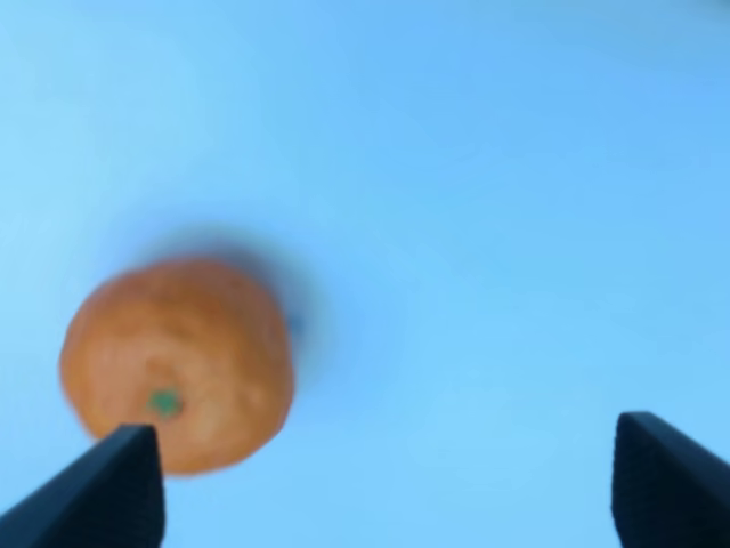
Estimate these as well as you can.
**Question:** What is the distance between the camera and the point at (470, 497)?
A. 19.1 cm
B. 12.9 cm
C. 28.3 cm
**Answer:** C

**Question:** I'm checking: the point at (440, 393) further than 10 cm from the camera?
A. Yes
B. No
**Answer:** A

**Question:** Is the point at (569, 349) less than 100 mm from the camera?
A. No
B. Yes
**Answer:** A

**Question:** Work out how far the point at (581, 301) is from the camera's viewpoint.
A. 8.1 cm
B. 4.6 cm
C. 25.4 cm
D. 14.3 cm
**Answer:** C

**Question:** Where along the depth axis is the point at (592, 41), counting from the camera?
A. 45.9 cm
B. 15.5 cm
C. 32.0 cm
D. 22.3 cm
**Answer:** D

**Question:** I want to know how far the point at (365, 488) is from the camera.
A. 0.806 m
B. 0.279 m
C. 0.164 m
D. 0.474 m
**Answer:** B

